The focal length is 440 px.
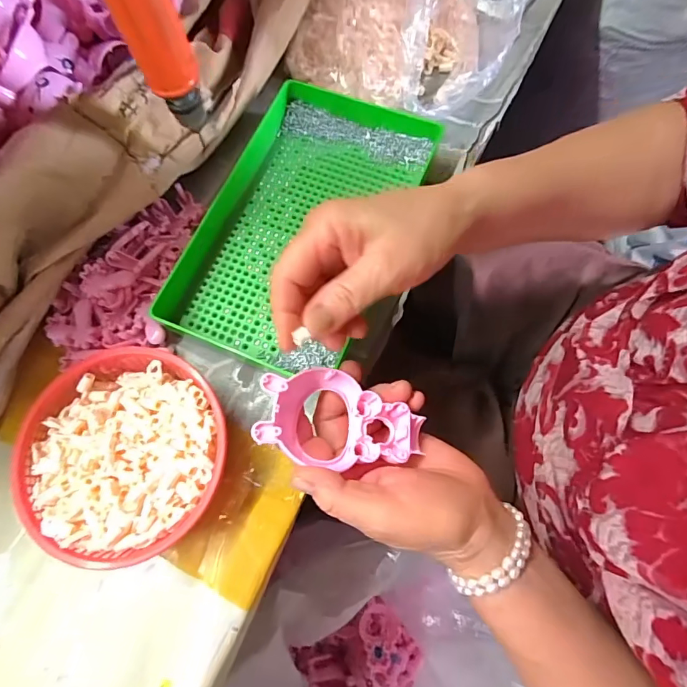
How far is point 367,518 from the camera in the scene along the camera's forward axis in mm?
226

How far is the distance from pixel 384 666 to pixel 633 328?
627 mm

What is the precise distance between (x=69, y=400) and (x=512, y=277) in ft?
1.289

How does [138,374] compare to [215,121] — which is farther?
[215,121]

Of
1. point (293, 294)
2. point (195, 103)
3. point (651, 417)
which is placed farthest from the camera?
point (195, 103)

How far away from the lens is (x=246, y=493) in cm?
31.2

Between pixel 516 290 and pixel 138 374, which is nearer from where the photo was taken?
pixel 138 374

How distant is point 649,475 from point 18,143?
441mm

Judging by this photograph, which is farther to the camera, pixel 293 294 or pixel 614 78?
pixel 614 78

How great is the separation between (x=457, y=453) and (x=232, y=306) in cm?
20.3

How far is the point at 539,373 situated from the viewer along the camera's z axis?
0.387 m

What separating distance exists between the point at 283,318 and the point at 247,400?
120 millimetres

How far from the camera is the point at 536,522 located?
1.139ft

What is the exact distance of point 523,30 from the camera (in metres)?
0.432

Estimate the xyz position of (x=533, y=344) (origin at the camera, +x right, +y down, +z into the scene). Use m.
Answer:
(0.192, 0.001, 0.450)

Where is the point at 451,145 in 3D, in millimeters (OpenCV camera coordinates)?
(98, -181, 404)

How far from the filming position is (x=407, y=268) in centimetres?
23.5

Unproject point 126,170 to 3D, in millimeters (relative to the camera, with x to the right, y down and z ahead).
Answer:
(-172, -136, 344)

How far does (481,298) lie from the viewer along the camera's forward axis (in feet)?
1.456

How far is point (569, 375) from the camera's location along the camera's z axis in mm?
334

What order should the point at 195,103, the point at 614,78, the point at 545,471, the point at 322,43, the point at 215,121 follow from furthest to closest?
the point at 614,78, the point at 322,43, the point at 215,121, the point at 545,471, the point at 195,103

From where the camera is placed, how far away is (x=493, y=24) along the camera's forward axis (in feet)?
1.380

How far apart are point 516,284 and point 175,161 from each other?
12.91 inches
